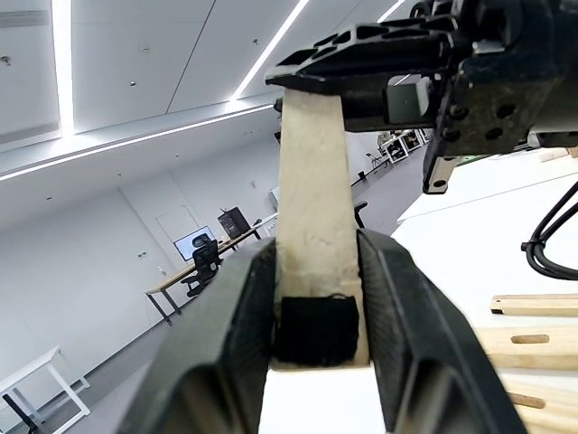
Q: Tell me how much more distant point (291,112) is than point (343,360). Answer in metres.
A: About 0.043 m.
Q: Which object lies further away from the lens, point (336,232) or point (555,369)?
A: Point (555,369).
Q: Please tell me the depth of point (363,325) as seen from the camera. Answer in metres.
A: About 0.077 m.
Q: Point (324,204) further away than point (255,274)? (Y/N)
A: Y.
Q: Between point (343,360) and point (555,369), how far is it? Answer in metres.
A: About 0.304 m.
